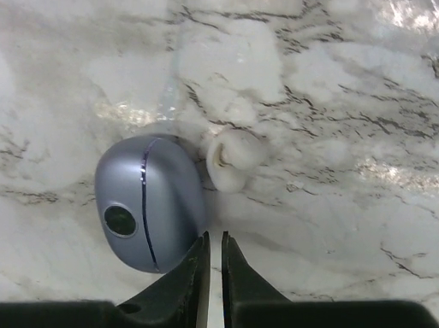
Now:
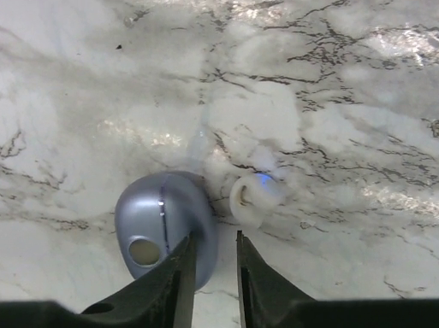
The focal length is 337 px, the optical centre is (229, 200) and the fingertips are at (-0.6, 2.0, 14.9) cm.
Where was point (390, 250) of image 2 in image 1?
[387, 213]
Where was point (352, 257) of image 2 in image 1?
[346, 222]
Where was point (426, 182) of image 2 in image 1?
[427, 132]
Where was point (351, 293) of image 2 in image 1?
[344, 262]
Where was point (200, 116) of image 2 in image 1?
[169, 66]
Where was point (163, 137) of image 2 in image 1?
[130, 92]
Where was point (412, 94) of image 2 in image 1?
[411, 26]
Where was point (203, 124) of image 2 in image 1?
[173, 75]
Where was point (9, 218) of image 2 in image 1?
out of view
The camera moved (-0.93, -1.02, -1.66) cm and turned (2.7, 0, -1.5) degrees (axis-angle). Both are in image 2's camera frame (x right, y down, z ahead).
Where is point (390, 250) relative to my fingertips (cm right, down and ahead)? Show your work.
Same point in image 1: (387, 213)
Lens distortion: small
With the camera's turn undone = (387, 213) rotated by (-2.7, 0, 1.5) degrees = (387, 233)
Parallax in y = 233 − 250 = -17 px
Pixels from centre = 233 − 200 = 33 px
Depth = (focal length × move down − pixels from centre × move ahead) ÷ parallax = (337 × (-1.02) − 33 × (-1.66)) ÷ (-17) = (-343.74 − (-54.78)) ÷ (-17) = -288.96 ÷ (-17) = 17.0 cm
Right of the camera = (x − centre x) × depth ÷ focal length = (390 − 229) × 17.0 ÷ 337 = 8.1 cm
Down from the camera = (y − centre y) × depth ÷ focal length = (250 − 200) × 17.0 ÷ 337 = 2.5 cm
Offset = (right, down, depth) − fingertips = (8.1, 2.5, 17.0) − (-0.6, 2.0, 14.9) = (8.7, 0.5, 2.1) cm
Would the fingertips close on that exact spot? no
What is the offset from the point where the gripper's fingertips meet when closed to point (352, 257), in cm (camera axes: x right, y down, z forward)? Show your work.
Same point in image 1: (346, 222)
Lens distortion: small
With the camera's turn undone = (346, 222) rotated by (-2.7, 0, 1.5) degrees = (346, 241)
Parallax in y = 241 − 257 = -16 px
Pixels from centre = 241 − 200 = 41 px
Depth = (focal length × move down − pixels from centre × move ahead) ÷ parallax = (337 × (-1.02) − 41 × (-1.66)) ÷ (-16) = (-343.74 − (-68.06)) ÷ (-16) = -275.68 ÷ (-16) = 17.2 cm
Right of the camera = (x − centre x) × depth ÷ focal length = (352 − 229) × 17.2 ÷ 337 = 6.3 cm
Down from the camera = (y − centre y) × depth ÷ focal length = (257 − 200) × 17.2 ÷ 337 = 2.9 cm
Offset = (right, down, depth) − fingertips = (6.3, 2.9, 17.2) − (-0.6, 2.0, 14.9) = (6.9, 0.9, 2.3) cm
Would the fingertips close on that exact spot? no
